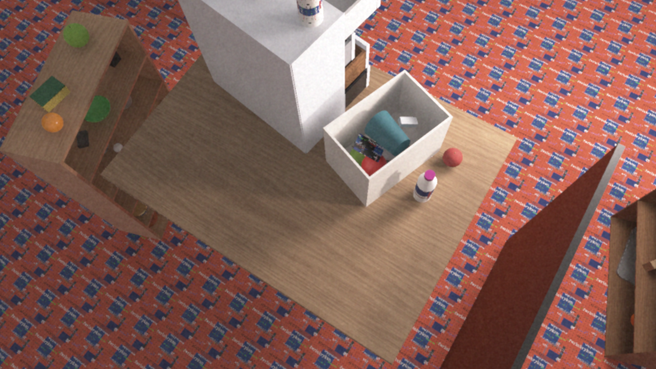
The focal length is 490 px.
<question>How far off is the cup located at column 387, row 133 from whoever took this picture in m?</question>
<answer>The scene depth at the cup located at column 387, row 133 is 1.39 m.</answer>
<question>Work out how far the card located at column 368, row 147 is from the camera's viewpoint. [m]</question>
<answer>From the viewpoint of this photo, the card located at column 368, row 147 is 1.43 m away.</answer>
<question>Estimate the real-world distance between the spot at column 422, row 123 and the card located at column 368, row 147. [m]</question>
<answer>Straight-line distance, the spot at column 422, row 123 to the card located at column 368, row 147: 0.22 m.</answer>
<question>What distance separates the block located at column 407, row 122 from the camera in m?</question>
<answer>The block located at column 407, row 122 has a depth from the camera of 1.41 m.</answer>
